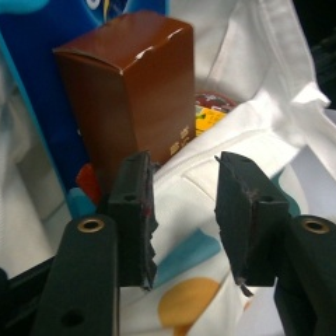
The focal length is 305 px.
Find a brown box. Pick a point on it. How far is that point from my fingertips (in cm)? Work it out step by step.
Where the fingertips would meet: at (183, 188), depth ≈ 11.4 cm
Brown box: at (132, 90), depth ≈ 14.7 cm
Ahead = object depth − fingertip depth = 14.7 − 11.4 = 3.3 cm
Right of the fingertips ≈ -2.2 cm
Down from the fingertips ≈ -4.5 cm
Total distance = √(ahead² + right² + down²) = √(3.3² + (-2.2)² + (-4.5)²) = 6.0 cm
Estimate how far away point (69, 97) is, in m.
0.170
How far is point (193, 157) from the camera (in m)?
0.193
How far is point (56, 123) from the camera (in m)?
0.175
